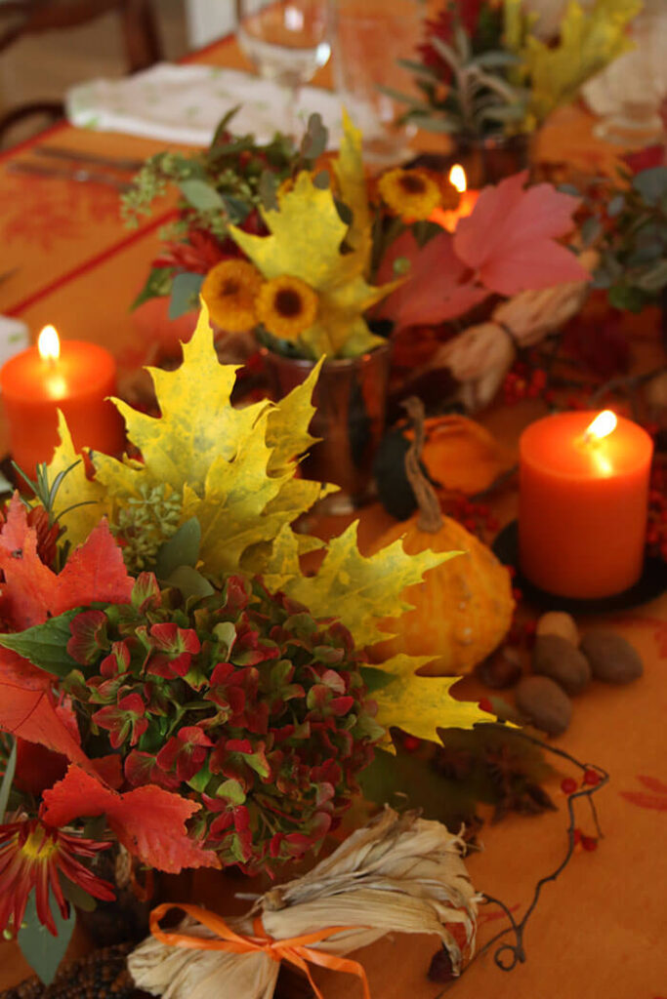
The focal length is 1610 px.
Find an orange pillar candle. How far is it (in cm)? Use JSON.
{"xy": [583, 503], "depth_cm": 90.0}
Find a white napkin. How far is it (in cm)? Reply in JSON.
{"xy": [193, 105], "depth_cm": 155.0}
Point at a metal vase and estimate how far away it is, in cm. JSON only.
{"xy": [340, 418], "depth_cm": 97.1}
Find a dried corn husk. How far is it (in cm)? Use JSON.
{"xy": [506, 336], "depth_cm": 105.6}
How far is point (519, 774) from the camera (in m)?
0.818
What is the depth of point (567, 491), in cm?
90.0
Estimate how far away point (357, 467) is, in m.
0.999
